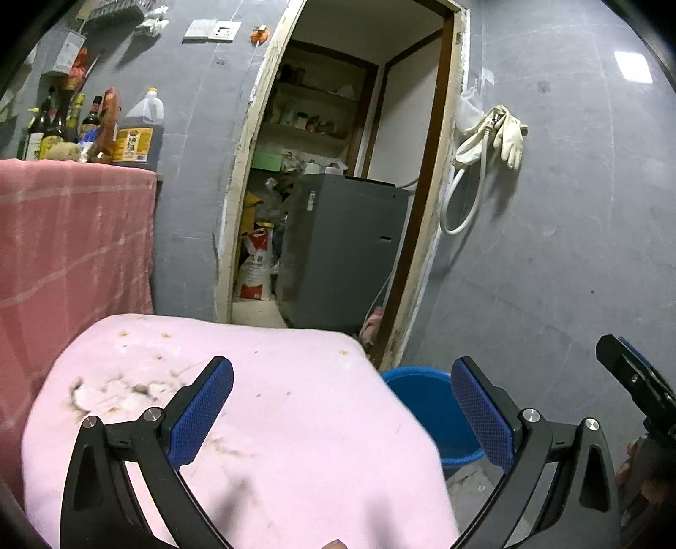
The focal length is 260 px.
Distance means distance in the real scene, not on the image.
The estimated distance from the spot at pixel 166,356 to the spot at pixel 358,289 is 1134 mm.
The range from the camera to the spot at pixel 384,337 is 1147 mm.
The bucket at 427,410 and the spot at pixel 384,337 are 605 mm apart.
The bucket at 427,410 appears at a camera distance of 546 mm.
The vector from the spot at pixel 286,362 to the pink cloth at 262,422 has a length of 122 mm.
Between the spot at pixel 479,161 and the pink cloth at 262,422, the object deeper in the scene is the spot at pixel 479,161.
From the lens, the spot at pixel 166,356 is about 275 mm away.
